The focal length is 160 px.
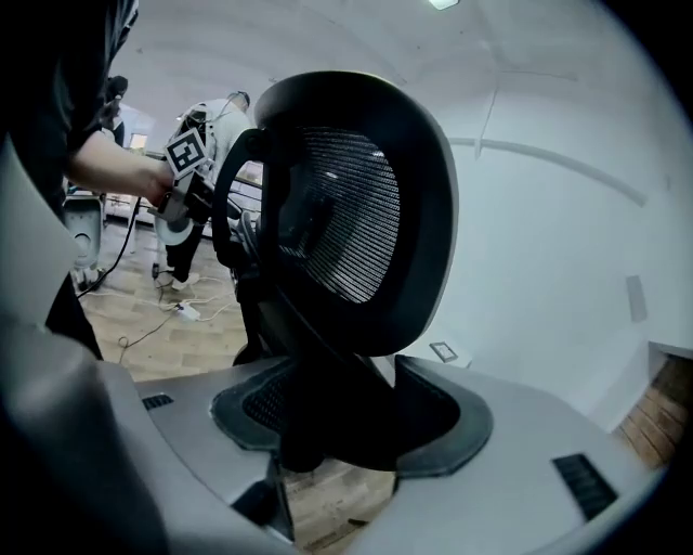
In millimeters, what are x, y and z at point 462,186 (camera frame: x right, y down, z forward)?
(867, -673, 996)

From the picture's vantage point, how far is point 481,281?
85.2 cm

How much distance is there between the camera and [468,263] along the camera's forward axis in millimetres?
930

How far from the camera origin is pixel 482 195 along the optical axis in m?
0.881

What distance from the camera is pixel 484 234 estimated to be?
2.836ft

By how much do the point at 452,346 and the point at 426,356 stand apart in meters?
0.313

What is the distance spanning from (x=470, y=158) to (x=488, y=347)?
4.493 ft

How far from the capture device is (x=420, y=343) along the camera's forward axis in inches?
27.72

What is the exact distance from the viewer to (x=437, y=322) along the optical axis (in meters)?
1.024

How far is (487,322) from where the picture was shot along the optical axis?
78.1cm

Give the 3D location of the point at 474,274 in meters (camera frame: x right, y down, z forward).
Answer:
(0.806, -0.007, 0.888)

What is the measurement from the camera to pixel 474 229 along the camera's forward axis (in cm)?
91.7

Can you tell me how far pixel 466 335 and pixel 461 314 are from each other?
0.134 meters

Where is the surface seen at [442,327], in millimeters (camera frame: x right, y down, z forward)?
(635, 351, 988)

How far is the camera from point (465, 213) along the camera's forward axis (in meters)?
0.976

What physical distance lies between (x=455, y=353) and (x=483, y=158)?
1383mm
